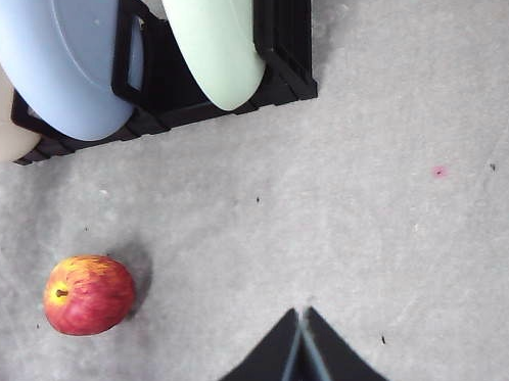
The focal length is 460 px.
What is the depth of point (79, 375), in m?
0.473
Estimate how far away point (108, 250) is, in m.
0.484
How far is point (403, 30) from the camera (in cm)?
37.8
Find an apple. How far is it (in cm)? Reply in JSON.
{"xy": [90, 294], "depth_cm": 40.6}
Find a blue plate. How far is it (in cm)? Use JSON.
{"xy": [55, 59], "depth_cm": 34.8}
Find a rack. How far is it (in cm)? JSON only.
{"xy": [284, 49], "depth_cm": 35.3}
